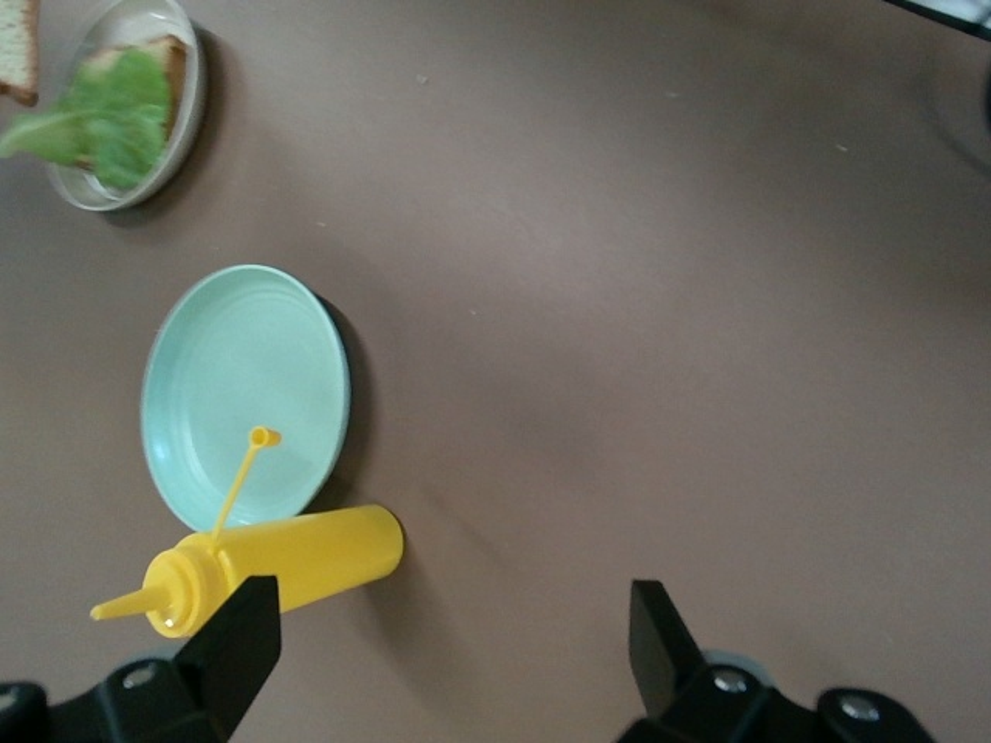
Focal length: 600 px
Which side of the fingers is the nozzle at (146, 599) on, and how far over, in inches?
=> Should be 5.5 in to the left.
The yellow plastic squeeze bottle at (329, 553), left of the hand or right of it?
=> Left, as far as I can tell.
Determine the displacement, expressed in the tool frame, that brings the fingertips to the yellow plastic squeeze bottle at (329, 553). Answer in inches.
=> You'd move 3.1 in to the left, 2.2 in down and 6.1 in forward.
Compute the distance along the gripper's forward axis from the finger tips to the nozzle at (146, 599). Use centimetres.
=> 8.7 cm.
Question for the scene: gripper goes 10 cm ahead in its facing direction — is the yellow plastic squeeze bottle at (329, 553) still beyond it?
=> yes
